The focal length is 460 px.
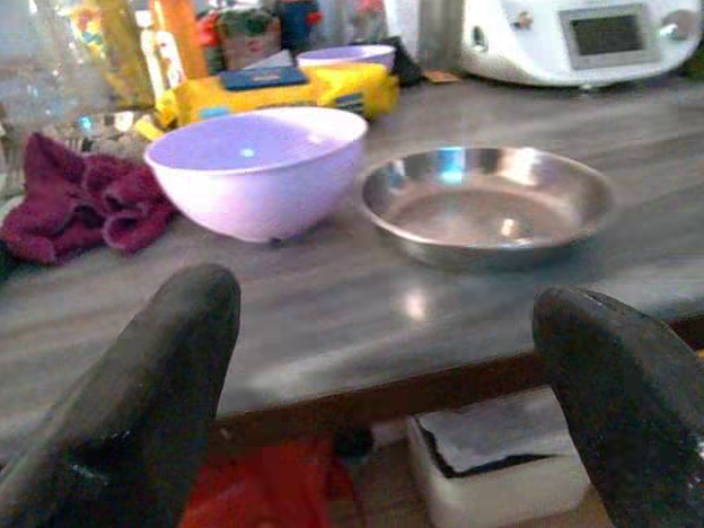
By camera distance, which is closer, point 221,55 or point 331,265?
point 331,265

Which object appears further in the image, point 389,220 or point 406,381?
point 389,220

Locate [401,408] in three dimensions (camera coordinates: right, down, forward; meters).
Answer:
(0.024, 0.071, 0.223)

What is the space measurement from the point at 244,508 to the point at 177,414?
0.489 metres

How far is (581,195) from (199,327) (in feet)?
0.925

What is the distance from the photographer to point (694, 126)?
0.456 meters

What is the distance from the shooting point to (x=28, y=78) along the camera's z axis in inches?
25.96

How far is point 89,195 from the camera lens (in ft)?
1.096

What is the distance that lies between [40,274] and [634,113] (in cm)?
59.7

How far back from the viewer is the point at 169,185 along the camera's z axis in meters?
0.281

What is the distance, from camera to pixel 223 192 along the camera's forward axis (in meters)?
0.266

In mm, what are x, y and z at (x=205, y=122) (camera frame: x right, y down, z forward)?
(-111, -108, 349)

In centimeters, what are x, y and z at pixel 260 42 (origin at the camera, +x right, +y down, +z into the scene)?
(-13.0, -31.4, 64.7)

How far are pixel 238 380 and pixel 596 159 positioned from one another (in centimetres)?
35.6

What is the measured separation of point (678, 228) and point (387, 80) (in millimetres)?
340

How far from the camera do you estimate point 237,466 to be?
469 millimetres

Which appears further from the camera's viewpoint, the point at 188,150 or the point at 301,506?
the point at 301,506

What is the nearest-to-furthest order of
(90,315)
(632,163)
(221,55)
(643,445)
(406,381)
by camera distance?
1. (643,445)
2. (406,381)
3. (90,315)
4. (632,163)
5. (221,55)

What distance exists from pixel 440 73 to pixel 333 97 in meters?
0.343

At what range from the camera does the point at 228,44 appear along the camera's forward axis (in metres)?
0.635

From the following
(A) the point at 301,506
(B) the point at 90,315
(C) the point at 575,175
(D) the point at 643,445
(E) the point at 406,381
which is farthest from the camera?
(A) the point at 301,506

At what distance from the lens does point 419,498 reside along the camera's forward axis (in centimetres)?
89.9

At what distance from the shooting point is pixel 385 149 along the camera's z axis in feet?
1.524
